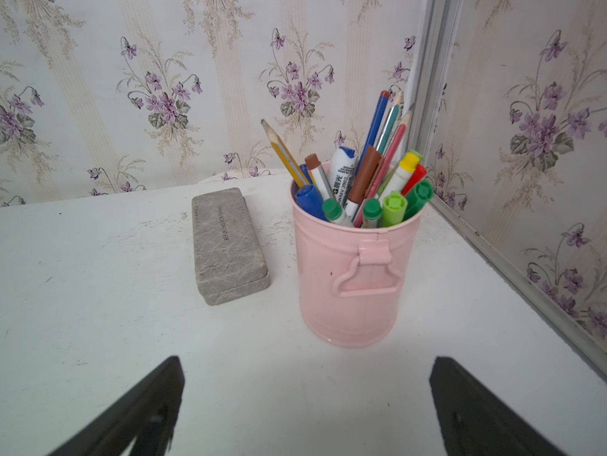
Query: How much does the wrist need to advance for the fingertips to be even with the grey block near (231, 271)? Use a full sentence.
Result: Depth-wise, along the approach, the grey block near (231, 271) lies in front of the fingers by 5.4 inches.
Query: Does the grey block near (231, 271) appear on the left or right relative to the tool tip? Use a full sentence.
Result: Measured against the claw, the grey block near (231, 271) lies left.
Query: From the tips of the fingers, how far forward along the approach axis is the pink cup near (350, 263)? Use a full sentence.
Result: Only counting the approach direction, the pink cup near (350, 263) is forward of the fingertip plane by 3.0 inches.
Query: side-to-side offset of the pink cup near (350, 263) from fingertips
Use a full sentence.
Result: Compared with the fingertips, the pink cup near (350, 263) sits off to the side by 1.1 inches right.
